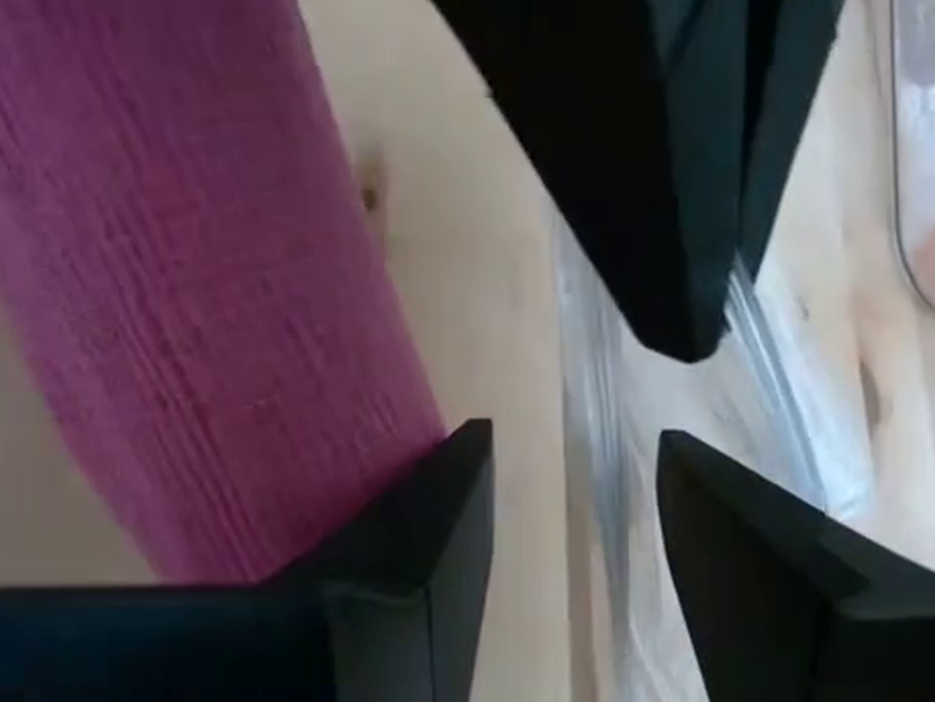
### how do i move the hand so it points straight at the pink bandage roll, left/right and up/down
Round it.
left 6 centimeters / up 6 centimeters

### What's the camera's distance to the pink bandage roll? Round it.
about 8 centimeters

